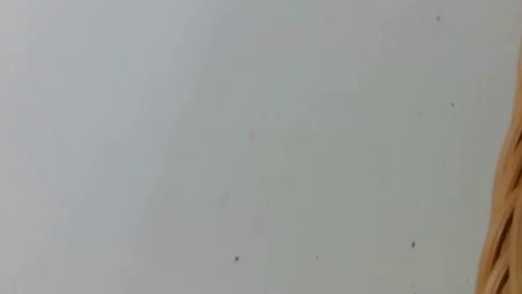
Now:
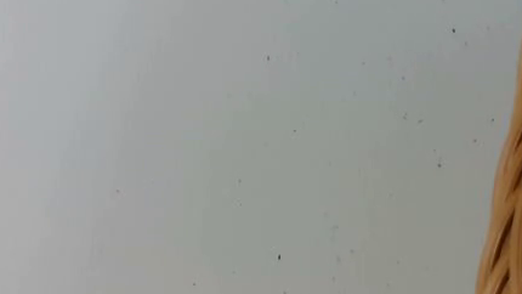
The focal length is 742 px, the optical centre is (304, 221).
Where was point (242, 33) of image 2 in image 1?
out of view
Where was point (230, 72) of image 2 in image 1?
[386, 35]
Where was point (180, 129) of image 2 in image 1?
[322, 88]
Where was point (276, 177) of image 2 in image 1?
[416, 162]
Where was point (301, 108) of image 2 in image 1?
[456, 90]
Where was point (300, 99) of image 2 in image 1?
[456, 79]
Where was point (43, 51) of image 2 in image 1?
out of view
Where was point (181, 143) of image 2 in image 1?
[321, 105]
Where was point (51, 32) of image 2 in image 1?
out of view
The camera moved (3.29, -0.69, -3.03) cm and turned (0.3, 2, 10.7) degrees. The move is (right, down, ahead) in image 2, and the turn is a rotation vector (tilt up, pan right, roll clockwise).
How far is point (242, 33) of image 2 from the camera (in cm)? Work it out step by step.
In image 1: out of view, so can't triangulate
Depth by eye ≈ 27.0 cm
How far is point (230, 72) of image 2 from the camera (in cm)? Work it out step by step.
In image 1: (386, 35)
Lens distortion: small
With the camera's turn undone = (386, 35) rotated by (-0.3, -2, -10.7) degrees = (325, 30)
Shift in x = 325 - 230 = 95 px
Pixels from centre = 325 - 304 = 21 px
Depth = (focal length * move right - pixels from centre * move ahead) / shift = (742 * 3.29 - 21 * (-3.03)) / 95 = (2441.18 - (-63.63)) / 95 = 2504.81 / 95 = 26.4 cm
